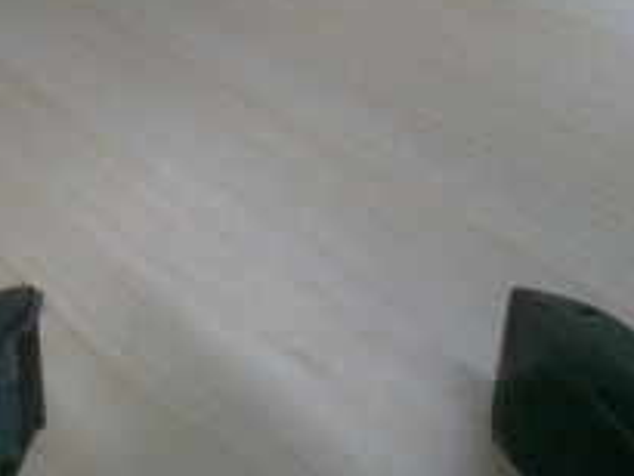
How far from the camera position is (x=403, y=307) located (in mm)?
129

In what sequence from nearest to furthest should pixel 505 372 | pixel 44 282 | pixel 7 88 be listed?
pixel 505 372 < pixel 44 282 < pixel 7 88

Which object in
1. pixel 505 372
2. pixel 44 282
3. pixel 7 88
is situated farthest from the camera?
pixel 7 88

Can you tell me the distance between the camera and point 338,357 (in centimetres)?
12.4

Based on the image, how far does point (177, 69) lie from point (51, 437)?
88mm

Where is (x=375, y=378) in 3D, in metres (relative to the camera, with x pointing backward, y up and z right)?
(-0.122, -0.025, 0.010)

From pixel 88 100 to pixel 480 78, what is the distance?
0.287ft

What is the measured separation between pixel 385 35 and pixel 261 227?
0.055m

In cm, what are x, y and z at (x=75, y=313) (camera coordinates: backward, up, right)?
(-12.8, -1.5, -4.8)

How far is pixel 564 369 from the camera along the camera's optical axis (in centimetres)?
8.5

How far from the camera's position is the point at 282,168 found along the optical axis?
5.65 inches

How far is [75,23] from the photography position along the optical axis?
165 millimetres

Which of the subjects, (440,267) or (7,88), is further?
(7,88)

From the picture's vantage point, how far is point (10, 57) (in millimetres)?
161

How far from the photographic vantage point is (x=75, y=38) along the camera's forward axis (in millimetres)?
163

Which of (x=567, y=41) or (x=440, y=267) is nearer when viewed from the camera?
(x=440, y=267)

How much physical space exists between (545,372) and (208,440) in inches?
2.32

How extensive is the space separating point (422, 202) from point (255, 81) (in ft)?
0.155

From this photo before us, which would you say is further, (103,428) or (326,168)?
(326,168)

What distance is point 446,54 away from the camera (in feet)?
0.512

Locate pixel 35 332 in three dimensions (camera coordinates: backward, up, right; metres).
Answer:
(-0.089, -0.013, -0.039)

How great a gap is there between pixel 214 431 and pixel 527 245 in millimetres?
68

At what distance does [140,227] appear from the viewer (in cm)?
13.7
